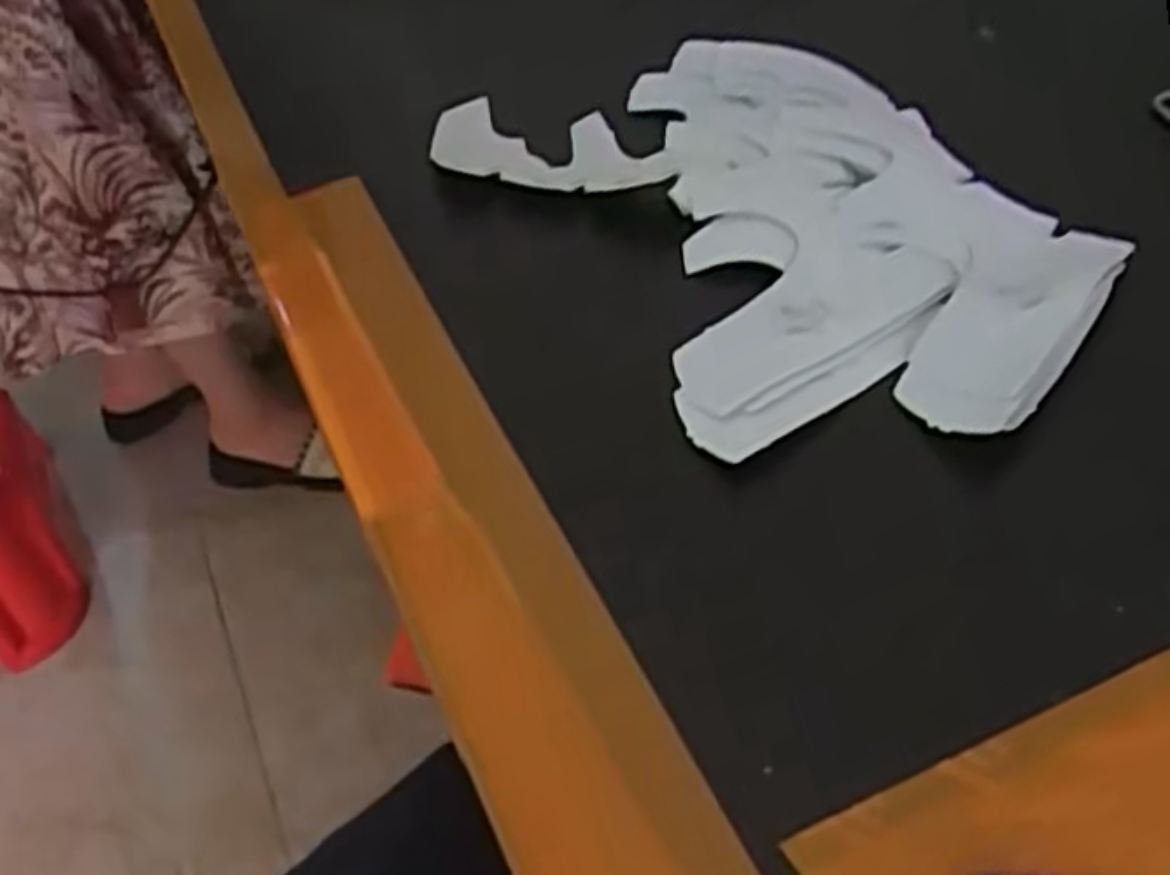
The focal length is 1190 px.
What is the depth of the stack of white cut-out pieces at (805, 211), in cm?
40.5
